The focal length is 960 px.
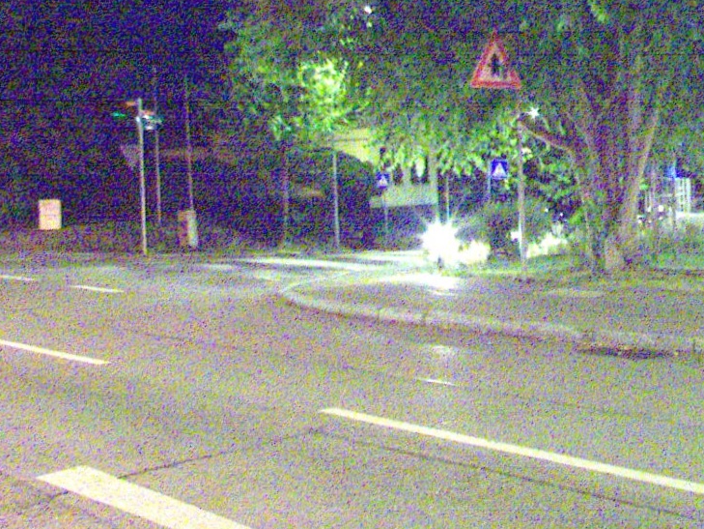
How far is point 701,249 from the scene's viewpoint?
1879 centimetres

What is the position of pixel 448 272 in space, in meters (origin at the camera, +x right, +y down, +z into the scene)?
(1.46, 0.12, 14.46)

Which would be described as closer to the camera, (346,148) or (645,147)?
(645,147)

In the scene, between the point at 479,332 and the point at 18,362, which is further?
the point at 479,332

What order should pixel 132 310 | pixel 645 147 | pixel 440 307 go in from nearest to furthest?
1. pixel 440 307
2. pixel 645 147
3. pixel 132 310

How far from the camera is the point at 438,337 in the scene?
9.71 meters

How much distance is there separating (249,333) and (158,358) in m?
1.71

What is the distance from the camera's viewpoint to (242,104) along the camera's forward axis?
33599mm

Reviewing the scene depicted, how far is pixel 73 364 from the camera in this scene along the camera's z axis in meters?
9.14

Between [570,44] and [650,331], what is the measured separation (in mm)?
3507

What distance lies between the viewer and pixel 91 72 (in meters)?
32.7

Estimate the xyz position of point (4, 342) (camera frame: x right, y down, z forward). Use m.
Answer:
(-3.37, 0.73, 10.54)

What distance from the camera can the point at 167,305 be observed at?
45.6ft

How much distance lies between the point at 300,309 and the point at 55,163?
22048mm

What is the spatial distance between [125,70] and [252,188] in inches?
310

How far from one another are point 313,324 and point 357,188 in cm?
2885

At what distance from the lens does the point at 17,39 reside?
3142 cm

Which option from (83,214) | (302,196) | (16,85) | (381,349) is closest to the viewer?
(381,349)

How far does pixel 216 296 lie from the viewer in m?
15.4

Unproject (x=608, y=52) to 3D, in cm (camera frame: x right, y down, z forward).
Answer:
(329, -263, 1189)

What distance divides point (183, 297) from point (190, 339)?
5.02m

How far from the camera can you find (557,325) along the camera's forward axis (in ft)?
30.2

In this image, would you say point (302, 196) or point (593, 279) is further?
point (302, 196)
